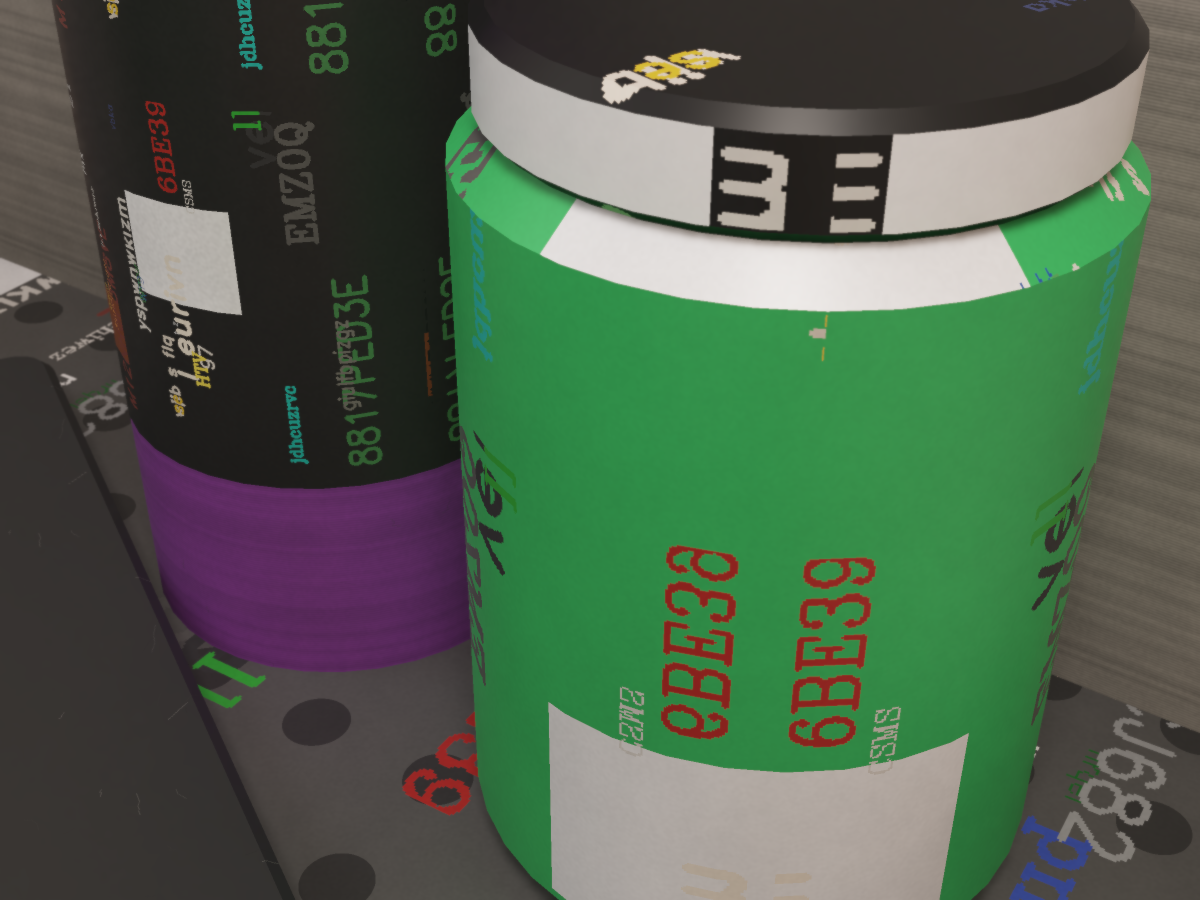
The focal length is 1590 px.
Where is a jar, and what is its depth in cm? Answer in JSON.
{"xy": [781, 424], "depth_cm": 17.5}
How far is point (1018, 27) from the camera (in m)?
0.182
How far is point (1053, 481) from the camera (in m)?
0.194
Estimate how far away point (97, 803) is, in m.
0.242
